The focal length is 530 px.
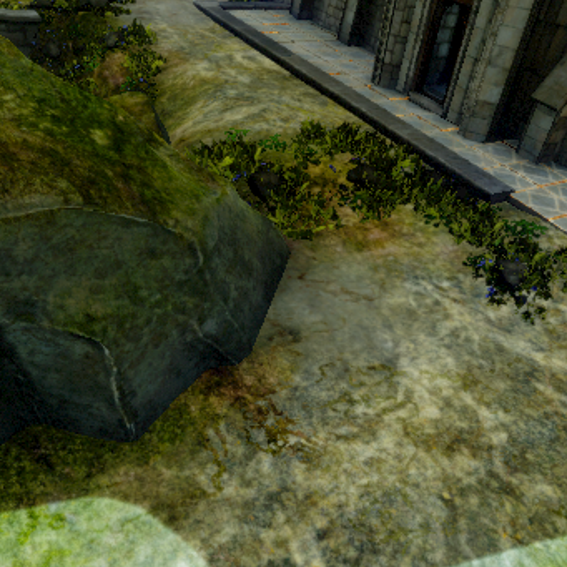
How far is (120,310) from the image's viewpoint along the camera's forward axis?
5768 millimetres

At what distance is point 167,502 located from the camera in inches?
214

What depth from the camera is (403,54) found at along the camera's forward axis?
1533 centimetres

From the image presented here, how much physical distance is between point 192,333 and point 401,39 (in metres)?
12.3

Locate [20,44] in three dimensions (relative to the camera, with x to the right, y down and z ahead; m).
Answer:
(-8.32, -7.58, 18.02)

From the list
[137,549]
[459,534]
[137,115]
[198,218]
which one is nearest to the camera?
[137,549]

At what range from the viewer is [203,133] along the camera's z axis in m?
12.1

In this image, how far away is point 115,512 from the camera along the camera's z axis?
5309 mm

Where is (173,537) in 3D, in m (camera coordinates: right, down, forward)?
(-1.07, 2.51, 5.15)

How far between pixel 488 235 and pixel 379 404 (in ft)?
15.6

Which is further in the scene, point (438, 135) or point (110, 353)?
point (438, 135)

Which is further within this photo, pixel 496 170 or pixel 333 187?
pixel 496 170

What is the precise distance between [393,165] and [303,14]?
12928 mm

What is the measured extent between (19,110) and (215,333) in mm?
3242

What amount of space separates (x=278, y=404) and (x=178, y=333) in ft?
4.99

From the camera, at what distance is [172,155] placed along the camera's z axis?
7.35 meters

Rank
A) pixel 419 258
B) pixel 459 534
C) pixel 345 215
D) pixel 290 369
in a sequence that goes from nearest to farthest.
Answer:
pixel 459 534, pixel 290 369, pixel 419 258, pixel 345 215

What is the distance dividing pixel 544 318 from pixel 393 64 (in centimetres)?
999

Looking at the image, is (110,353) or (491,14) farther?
(491,14)

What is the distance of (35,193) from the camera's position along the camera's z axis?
545 centimetres

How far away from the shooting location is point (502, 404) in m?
6.93

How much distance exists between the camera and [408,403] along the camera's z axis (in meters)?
6.81

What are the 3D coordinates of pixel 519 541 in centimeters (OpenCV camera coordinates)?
(254, 277, 542)
